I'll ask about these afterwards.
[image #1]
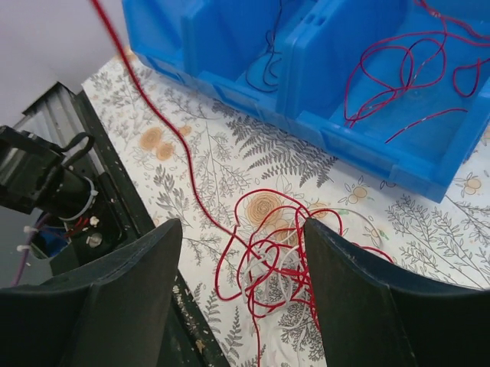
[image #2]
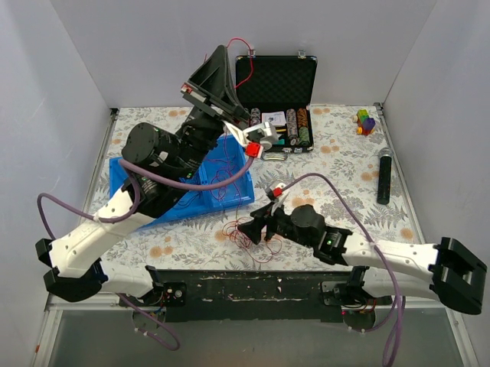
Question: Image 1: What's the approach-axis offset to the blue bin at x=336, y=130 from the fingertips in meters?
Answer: 0.129 metres

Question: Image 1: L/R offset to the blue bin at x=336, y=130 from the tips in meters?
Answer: right: 0.083 metres

